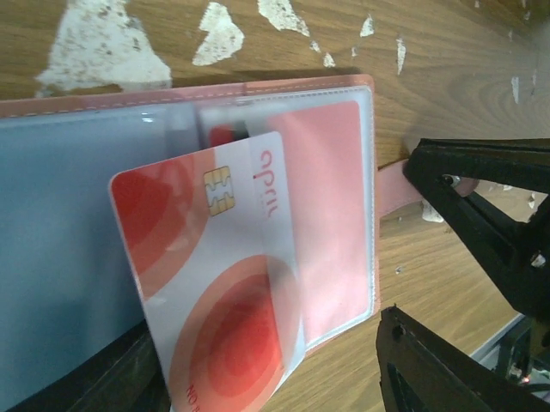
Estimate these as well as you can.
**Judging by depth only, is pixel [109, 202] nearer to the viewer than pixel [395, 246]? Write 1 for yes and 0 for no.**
1

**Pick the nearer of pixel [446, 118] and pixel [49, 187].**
pixel [49, 187]

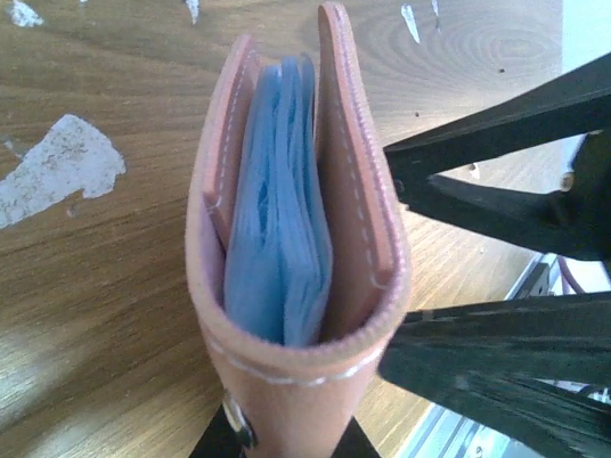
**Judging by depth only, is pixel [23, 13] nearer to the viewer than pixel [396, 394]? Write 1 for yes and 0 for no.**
1

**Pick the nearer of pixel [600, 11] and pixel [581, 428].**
pixel [581, 428]

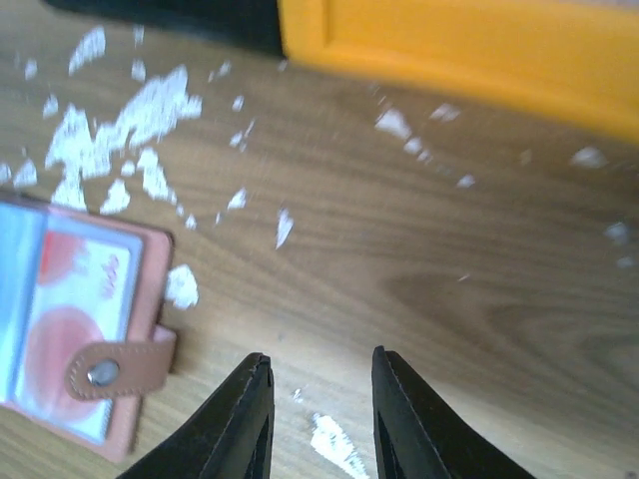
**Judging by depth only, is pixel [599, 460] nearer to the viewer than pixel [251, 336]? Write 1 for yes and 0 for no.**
1

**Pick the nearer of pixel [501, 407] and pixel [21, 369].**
pixel [501, 407]

